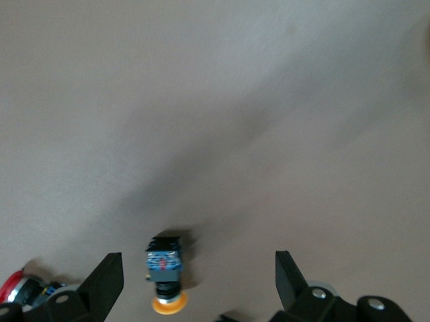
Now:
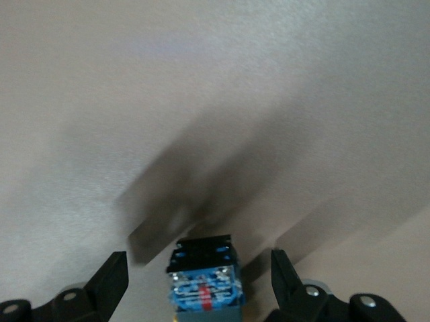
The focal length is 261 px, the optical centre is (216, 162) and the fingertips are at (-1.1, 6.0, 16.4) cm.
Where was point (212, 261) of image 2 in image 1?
[167, 248]
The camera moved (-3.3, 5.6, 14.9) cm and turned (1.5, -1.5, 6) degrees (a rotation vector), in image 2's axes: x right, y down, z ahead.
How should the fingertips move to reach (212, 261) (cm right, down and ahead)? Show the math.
Same point in image 1: (167, 248)
Lens distortion: small
Without the rotation = (167, 248) rotated by (-1.5, 1.5, -6) degrees = (183, 260)
Shift in x = 183 - 212 = -29 px
Pixels from centre = 183 - 216 = -33 px
Depth = (focal length · move right - pixels from centre · move ahead) / shift = (261 · (-3.3) - (-33) · 14.9) / (-29) = (-861.3 - (-491.7)) / (-29) = -369.6 / (-29) = 12.7 cm
Right of the camera = (x - centre x) · depth / focal length = (212 - 216) · 12.7 / 261 = -0.2 cm
Down from the camera = (y - centre y) · depth / focal length = (261 - 162) · 12.7 / 261 = 4.8 cm
Offset = (right, down, depth) - fingertips = (-0.2, 4.8, 12.7) - (-1.1, 6.0, 16.4) = (0.9, -1.2, -3.7) cm
Between the fingers? maybe
